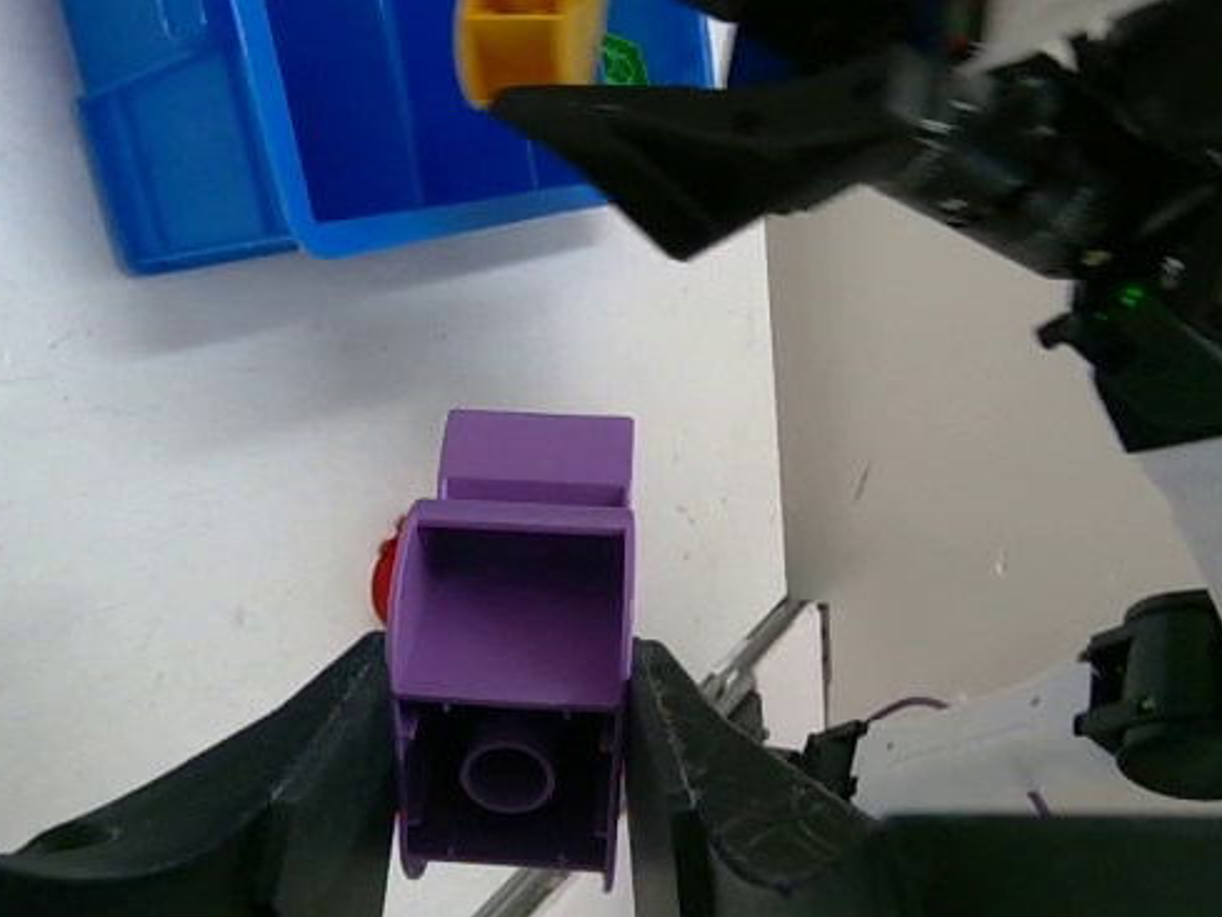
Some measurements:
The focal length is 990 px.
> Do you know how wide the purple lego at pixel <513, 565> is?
roughly 1.3 inches
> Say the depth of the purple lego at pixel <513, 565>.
roughly 5.7 inches
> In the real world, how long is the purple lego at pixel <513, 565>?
roughly 2.9 inches
